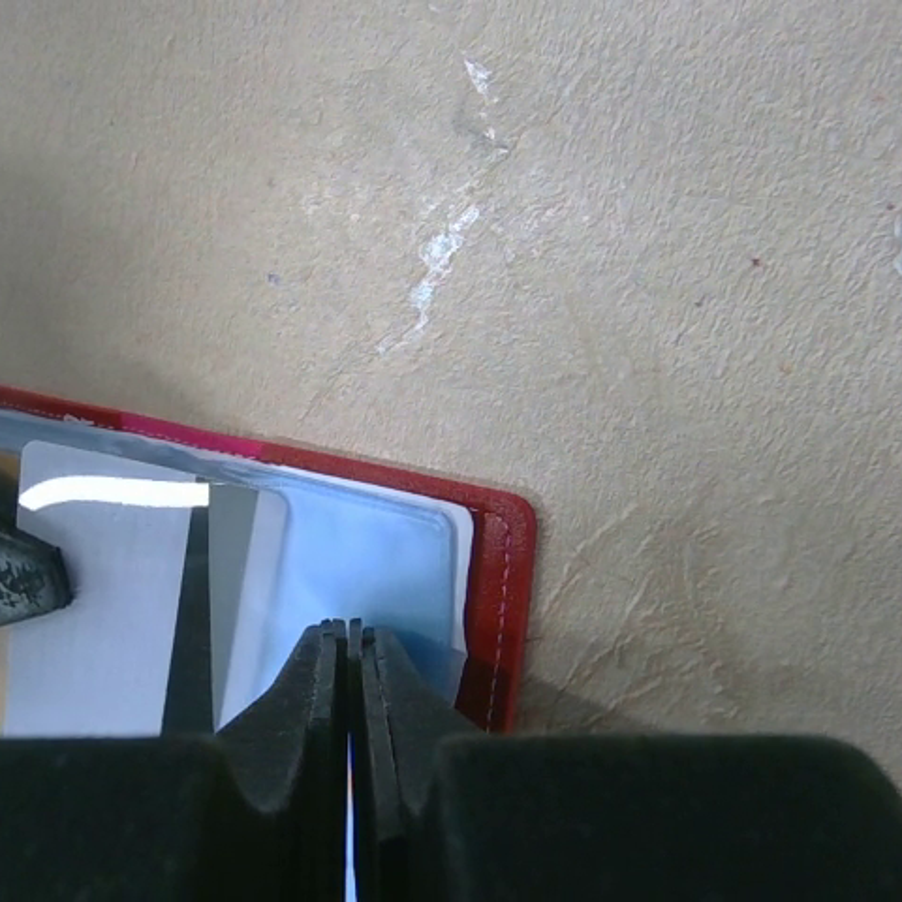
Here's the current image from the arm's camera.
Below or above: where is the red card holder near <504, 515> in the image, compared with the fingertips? above
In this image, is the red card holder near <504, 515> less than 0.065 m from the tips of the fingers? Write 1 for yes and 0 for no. 1
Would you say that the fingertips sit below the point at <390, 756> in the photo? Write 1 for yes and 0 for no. 0
